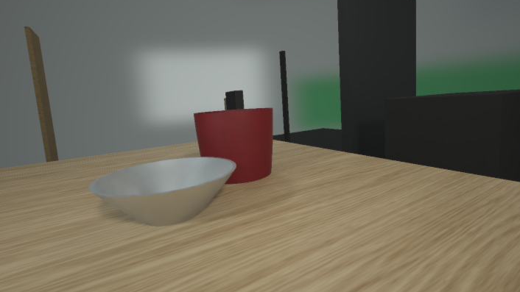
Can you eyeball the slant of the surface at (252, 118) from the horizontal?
88°
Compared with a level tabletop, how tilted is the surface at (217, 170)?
49°
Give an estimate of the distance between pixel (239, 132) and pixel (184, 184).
106 mm
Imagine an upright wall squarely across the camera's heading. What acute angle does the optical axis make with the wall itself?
80°
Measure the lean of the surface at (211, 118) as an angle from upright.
2°
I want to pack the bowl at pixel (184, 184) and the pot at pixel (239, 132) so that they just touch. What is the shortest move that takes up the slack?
23 mm
